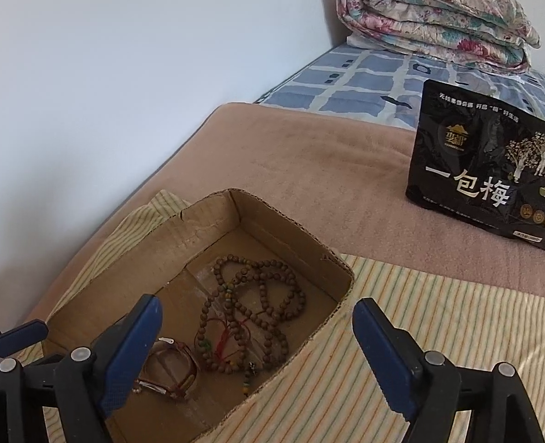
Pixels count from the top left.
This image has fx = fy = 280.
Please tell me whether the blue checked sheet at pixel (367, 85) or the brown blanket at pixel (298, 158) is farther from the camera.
blue checked sheet
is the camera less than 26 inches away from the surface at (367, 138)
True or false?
true
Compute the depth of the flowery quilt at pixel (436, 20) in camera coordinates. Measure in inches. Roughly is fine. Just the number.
25
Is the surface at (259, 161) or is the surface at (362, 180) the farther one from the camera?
surface at (259, 161)
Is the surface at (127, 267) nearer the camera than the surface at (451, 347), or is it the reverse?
surface at (451, 347)
